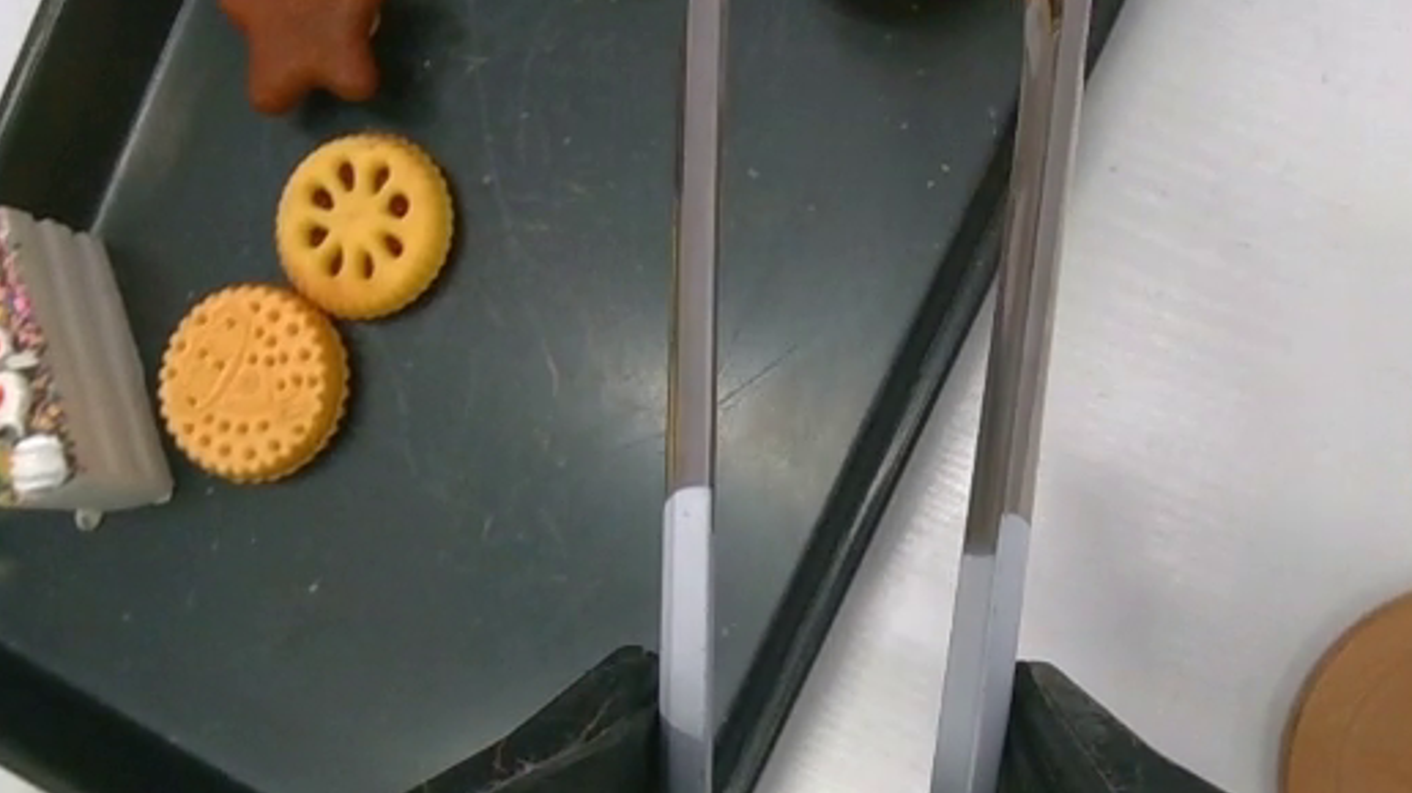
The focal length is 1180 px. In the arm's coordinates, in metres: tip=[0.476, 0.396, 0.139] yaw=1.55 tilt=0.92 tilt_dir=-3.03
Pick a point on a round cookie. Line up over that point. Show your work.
Round cookie: at (253, 362)
Going straight down, the gripper lands at: (933, 633)
Error right in the picture ≈ -0.166 m
Error up in the picture ≈ 0.065 m
Picture right, in the arm's axes = (cos(yaw), sin(yaw)) = (cos(1.55), sin(1.55)) = (0.021, 1.000)
Picture up, in the arm's axes = (-sin(yaw), cos(yaw)) = (-1.000, 0.021)
Move = error right × picture right + error up × picture up = -0.166 × (0.021, 1.000) + 0.065 × (-1.000, 0.021) = (-0.068, -0.165) m
Target = tip + move = (0.476, 0.396) + (-0.068, -0.165) = (0.408, 0.231) m
Distance to move = √((-0.068)² + (-0.165)²) = 0.178 m
Lined up to begin with (within 0.02 m)? 0.178 ≥ 0.02, so no
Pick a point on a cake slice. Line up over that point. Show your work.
Cake slice: at (36, 436)
Going straight down, the gripper lands at: (933, 633)
Error right in the picture ≈ -0.206 m
Error up in the picture ≈ 0.044 m
Picture right, in the arm's axes = (cos(yaw), sin(yaw)) = (cos(1.55), sin(1.55)) = (0.021, 1.000)
Picture up, in the arm's axes = (-sin(yaw), cos(yaw)) = (-1.000, 0.021)
Move = error right × picture right + error up × picture up = -0.206 × (0.021, 1.000) + 0.044 × (-1.000, 0.021) = (-0.048, -0.205) m
Target = tip + move = (0.476, 0.396) + (-0.048, -0.205) = (0.428, 0.191) m
Distance to move = √((-0.048)² + (-0.205)²) = 0.211 m
Lined up to begin with (within 0.02 m)? 0.211 ≥ 0.02, so no
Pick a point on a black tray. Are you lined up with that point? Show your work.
Black tray: at (228, 663)
Going straight down, the gripper lands at: (933, 633)
Error right in the picture ≈ -0.180 m
Error up in the picture ≈ -0.011 m
Picture right, in the arm's axes = (cos(yaw), sin(yaw)) = (cos(1.55), sin(1.55)) = (0.021, 1.000)
Picture up, in the arm's axes = (-sin(yaw), cos(yaw)) = (-1.000, 0.021)
Move = error right × picture right + error up × picture up = -0.180 × (0.021, 1.000) + (-0.011) × (-1.000, 0.021) = (0.007, -0.180) m
Target = tip + move = (0.476, 0.396) + (0.007, -0.180) = (0.483, 0.216) m
Distance to move = √(0.007² + (-0.180)²) = 0.180 m
Lined up (within 0.02 m)? 0.180 ≥ 0.02, so no
